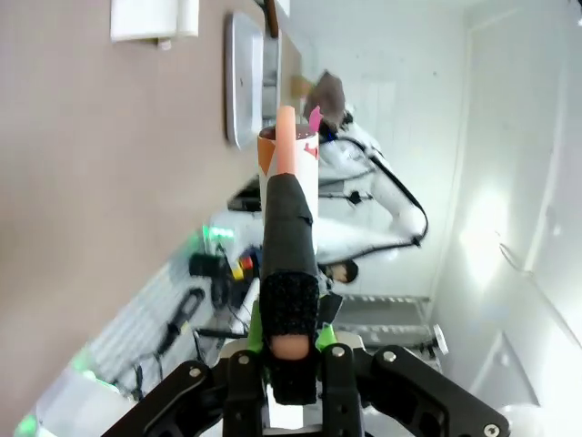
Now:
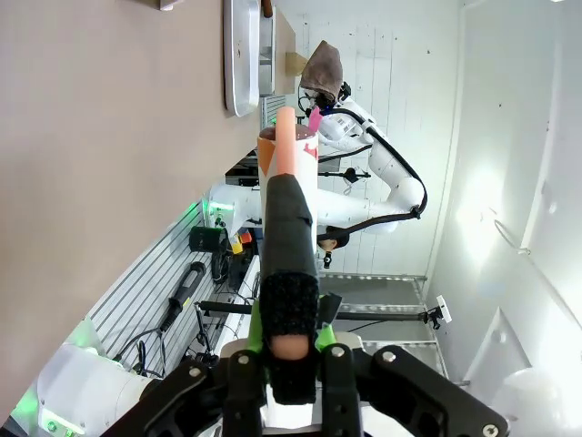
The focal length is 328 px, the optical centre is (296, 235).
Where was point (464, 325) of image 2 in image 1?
[466, 347]
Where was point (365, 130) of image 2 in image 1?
[367, 157]
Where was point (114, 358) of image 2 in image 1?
[111, 382]
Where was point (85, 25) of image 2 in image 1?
[81, 68]
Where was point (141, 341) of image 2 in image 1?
[139, 365]
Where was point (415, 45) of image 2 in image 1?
[420, 67]
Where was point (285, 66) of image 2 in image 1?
[290, 89]
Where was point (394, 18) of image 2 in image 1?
[400, 40]
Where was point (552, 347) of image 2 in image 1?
[553, 370]
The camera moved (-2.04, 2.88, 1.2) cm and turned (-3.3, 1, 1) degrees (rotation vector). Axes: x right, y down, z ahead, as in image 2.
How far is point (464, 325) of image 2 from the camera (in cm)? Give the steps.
In image 1: (466, 347)
Lens distortion: too large to triangulate
Depth ~ 316.7 cm
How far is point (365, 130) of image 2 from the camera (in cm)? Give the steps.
In image 1: (367, 157)
Lens distortion: small
Corrected for the turn = (367, 157) rotated by (3.3, -1, -1) degrees = (361, 136)
Disparity in y = 136 - 130 = 6 px, too small to triangulate
Depth ~ 122.6 cm
